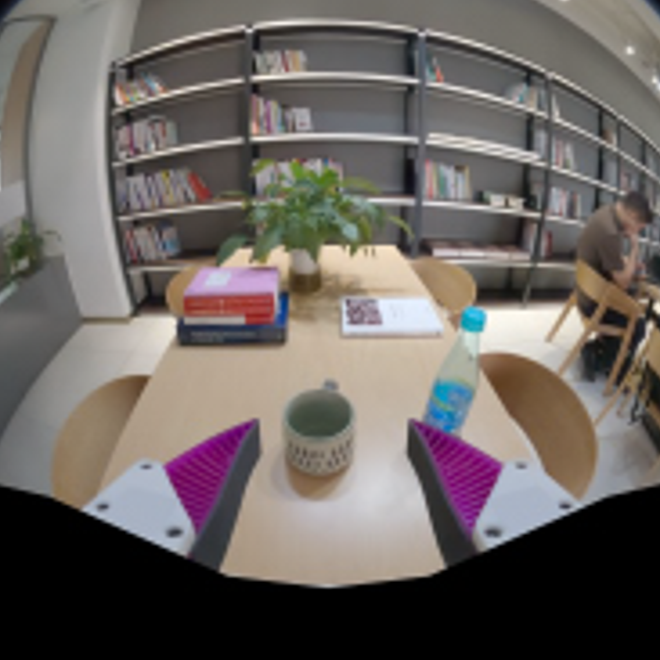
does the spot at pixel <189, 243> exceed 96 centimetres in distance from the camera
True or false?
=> true
